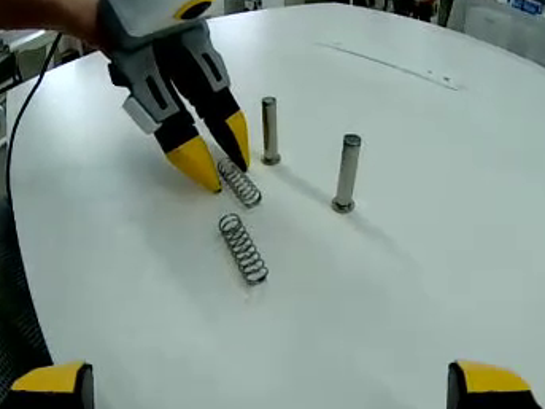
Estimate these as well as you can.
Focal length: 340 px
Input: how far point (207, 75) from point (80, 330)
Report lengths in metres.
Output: Just about 0.202 metres.
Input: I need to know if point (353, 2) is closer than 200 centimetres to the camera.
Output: No.
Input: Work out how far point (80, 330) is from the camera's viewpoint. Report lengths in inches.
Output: 6.6 inches from the camera.
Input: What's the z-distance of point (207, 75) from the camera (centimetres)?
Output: Somewhere near 24.4 centimetres.
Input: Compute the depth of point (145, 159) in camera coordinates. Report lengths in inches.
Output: Around 12.0 inches.
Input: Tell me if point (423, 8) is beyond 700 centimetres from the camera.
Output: No.
